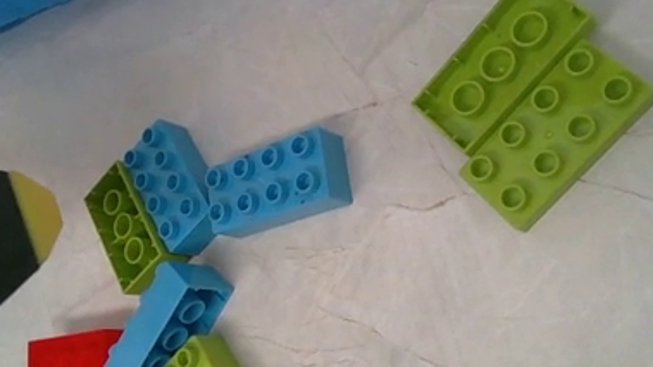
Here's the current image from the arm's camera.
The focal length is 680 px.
the green brick at pixel x=583, y=105_width - 3.2 centimetres
the green brick at pixel x=583, y=105 longest dimension - 6.3 centimetres
point-to-point distance the light blue lego at pixel x=181, y=305–the green brick at pixel x=583, y=105 - 18.3 centimetres
the green brick at pixel x=583, y=105 range from camera - 22.9 centimetres
depth of the light blue lego at pixel x=181, y=305 - 30.5 centimetres
